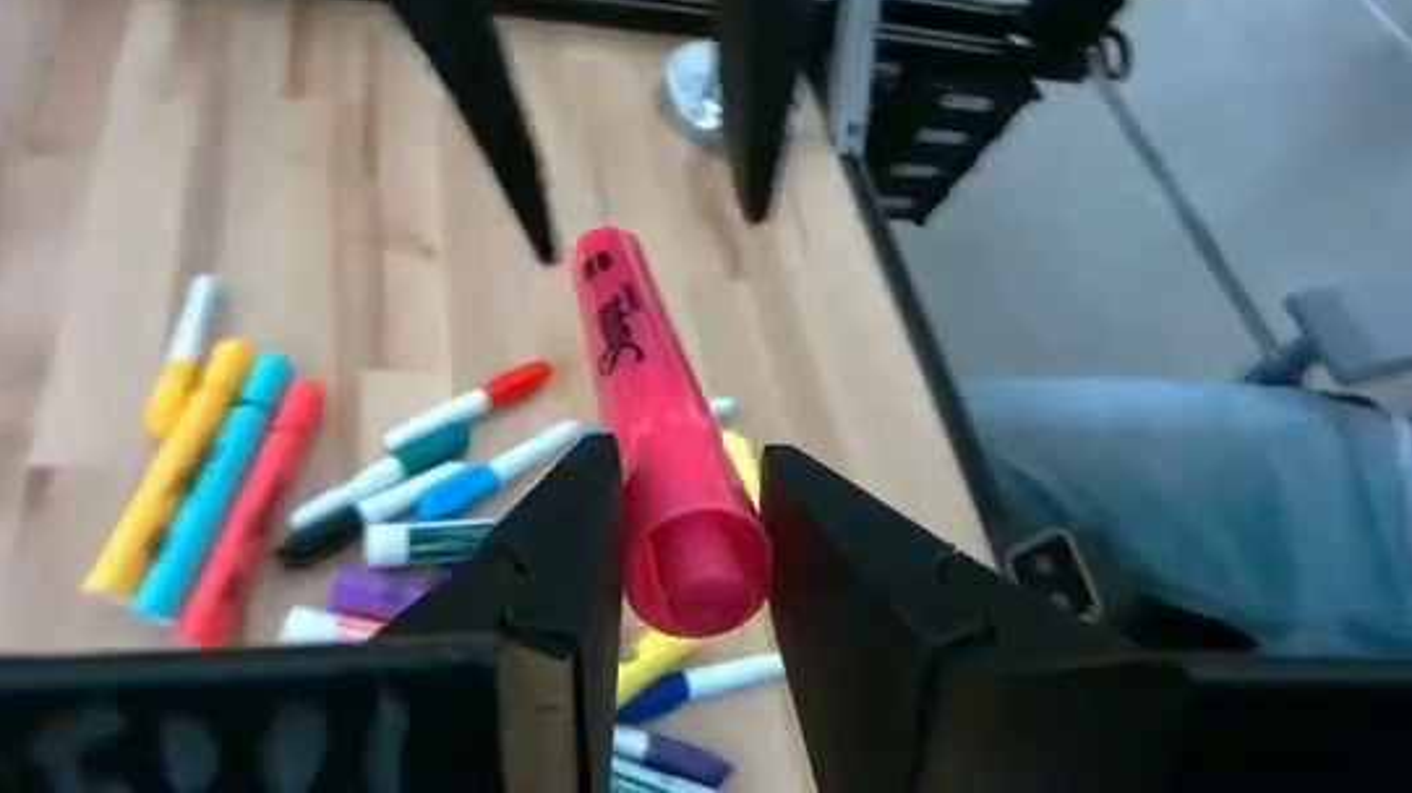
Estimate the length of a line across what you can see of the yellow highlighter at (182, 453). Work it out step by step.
Real size ≈ 11.7 cm
Edge pixels: (105, 594), (244, 343)
Size in the image = √((244 - 105)² + (594 - 343)²) = 287 px
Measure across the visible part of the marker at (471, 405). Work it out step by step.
Real size ≈ 8.9 cm
Edge pixels: (389, 447), (552, 366)
Size in the image = √((552 - 389)² + (447 - 366)²) = 182 px
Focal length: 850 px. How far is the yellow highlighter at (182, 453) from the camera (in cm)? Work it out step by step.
Depth = focal length · real size / size in the image = 850 · 11.7 / 287 = 34.7 cm
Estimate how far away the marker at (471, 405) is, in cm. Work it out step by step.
Depth = focal length · real size / size in the image = 850 · 8.9 / 182 = 41.6 cm
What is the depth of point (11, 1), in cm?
47.5
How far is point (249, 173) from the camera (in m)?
0.453
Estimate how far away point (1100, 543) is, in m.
0.736
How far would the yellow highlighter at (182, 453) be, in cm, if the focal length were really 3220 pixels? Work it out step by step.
Depth = focal length · real size / size in the image = 3220 · 11.7 / 287 = 131.3 cm
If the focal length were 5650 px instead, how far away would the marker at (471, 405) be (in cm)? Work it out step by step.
Depth = focal length · real size / size in the image = 5650 · 8.9 / 182 = 276.3 cm
